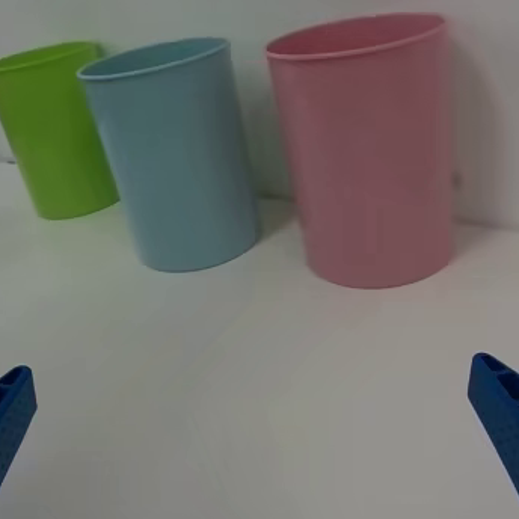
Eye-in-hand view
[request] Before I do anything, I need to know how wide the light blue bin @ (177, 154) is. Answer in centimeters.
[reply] Around 14.2 centimeters.
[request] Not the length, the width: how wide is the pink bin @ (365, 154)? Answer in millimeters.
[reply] Around 142 millimeters.
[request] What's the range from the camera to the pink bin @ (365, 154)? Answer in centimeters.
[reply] Around 46.7 centimeters.
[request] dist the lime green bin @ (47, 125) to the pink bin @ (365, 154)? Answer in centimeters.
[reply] Around 45.2 centimeters.
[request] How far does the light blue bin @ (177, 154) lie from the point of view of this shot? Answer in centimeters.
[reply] Around 56.4 centimeters.
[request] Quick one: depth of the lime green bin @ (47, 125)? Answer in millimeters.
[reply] Around 751 millimeters.
